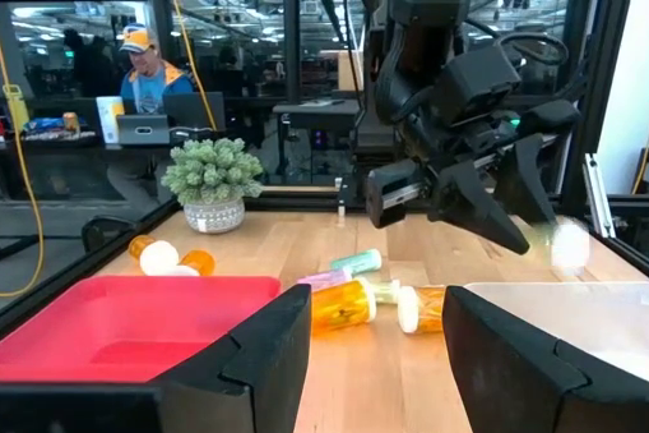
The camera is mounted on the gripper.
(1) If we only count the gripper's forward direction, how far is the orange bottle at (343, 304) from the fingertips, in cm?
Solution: about 26.1cm
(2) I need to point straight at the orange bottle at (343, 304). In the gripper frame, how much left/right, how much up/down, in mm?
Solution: 10mm to the left and 148mm down
